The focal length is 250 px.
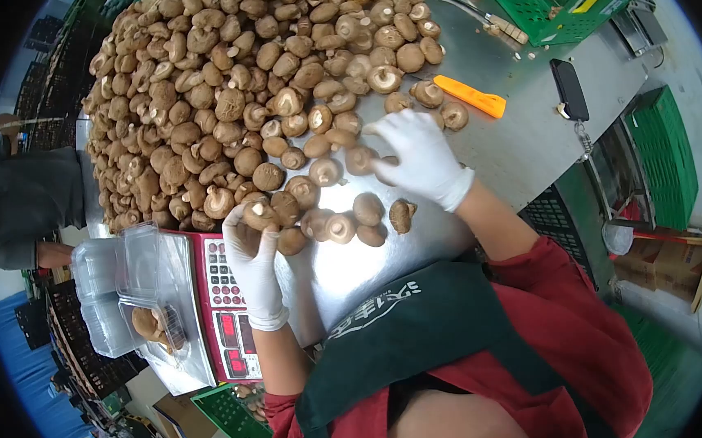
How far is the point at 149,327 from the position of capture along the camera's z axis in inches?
11.30

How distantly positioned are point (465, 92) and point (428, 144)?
0.168 m

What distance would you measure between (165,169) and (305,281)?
13.52 inches

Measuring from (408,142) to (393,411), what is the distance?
27.9 centimetres

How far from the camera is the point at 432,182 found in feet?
0.902

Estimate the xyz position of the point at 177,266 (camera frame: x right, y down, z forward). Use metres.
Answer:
(-0.282, 0.076, 0.332)

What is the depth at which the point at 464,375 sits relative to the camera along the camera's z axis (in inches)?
6.39

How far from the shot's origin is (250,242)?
31.5 centimetres

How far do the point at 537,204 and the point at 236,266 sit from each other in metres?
0.913

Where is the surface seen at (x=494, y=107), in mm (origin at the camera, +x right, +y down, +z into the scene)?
(232, -182, 331)

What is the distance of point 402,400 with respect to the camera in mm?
176

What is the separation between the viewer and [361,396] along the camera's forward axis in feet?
0.614

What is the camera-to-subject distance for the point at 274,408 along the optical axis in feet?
0.922

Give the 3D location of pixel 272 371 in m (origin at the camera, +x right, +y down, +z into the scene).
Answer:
(-0.112, 0.213, 0.293)

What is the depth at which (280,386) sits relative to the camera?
29.1 centimetres

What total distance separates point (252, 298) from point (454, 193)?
27.1 centimetres

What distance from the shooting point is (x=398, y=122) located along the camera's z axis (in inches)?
11.25
